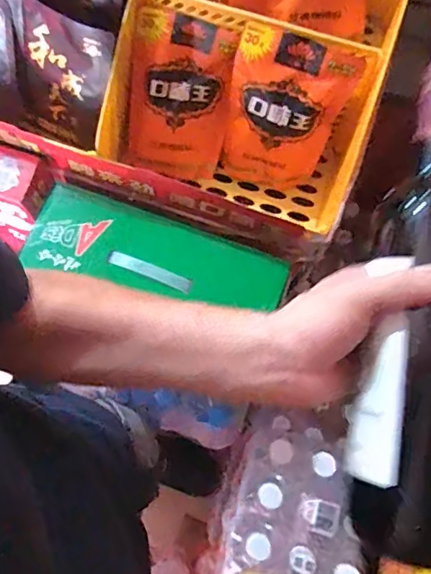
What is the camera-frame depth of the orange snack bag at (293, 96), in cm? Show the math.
Edge pixels: (308, 35), (265, 185)
Physical size across the line of sight: about 19.6 cm
Size in the image = sqrt((308 - 265)^2 + (185 - 35)^2) = 156 px
Focal length: about 530 px
Depth = focal length * physical size / size in the image = 530 * 19.6 / 156 = 66.6 cm
